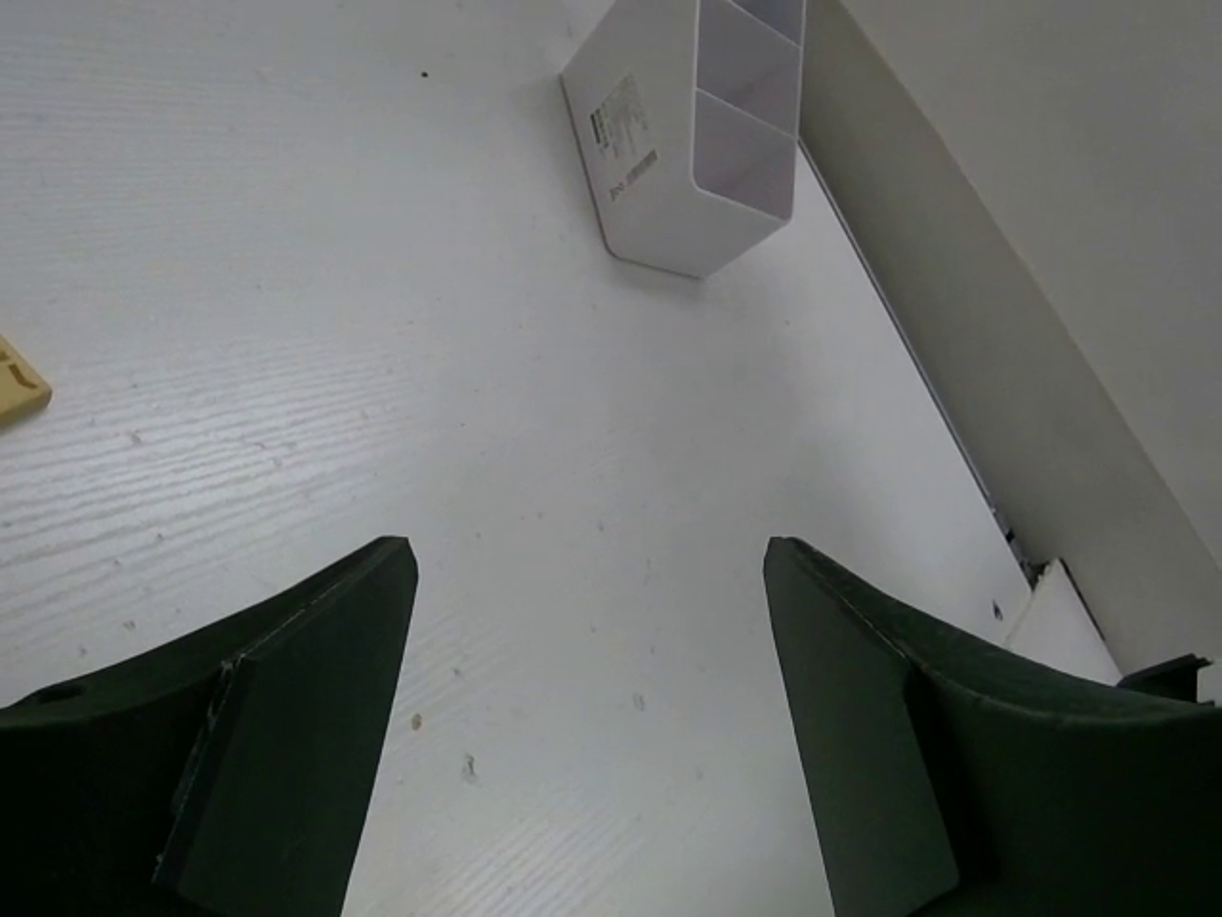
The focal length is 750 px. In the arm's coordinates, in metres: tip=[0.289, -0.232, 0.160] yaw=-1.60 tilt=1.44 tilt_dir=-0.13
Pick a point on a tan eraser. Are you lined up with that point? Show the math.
Tan eraser: pixel (23, 390)
Going straight down, the gripper lands at: (324, 690)
Error right in the image ≈ -0.108 m
Error up in the image ≈ 0.068 m
Image right, in the arm's axes = (cos(yaw), sin(yaw)) = (cos(-1.60), sin(-1.60)) = (-0.029, -1.000)
Image up, in the arm's axes = (-sin(yaw), cos(yaw)) = (1.000, -0.029)
Move = error right × image right + error up × image up = -0.108 × (-0.029, -1.000) + 0.068 × (1.000, -0.029) = (0.071, 0.106) m
New position = tip + move = (0.289, -0.232) + (0.071, 0.106) = (0.360, -0.126) m
Distance to move = √(0.071² + 0.106²) = 0.128 m
Lined up (within 0.02 m)? 0.128 ≥ 0.02, so no
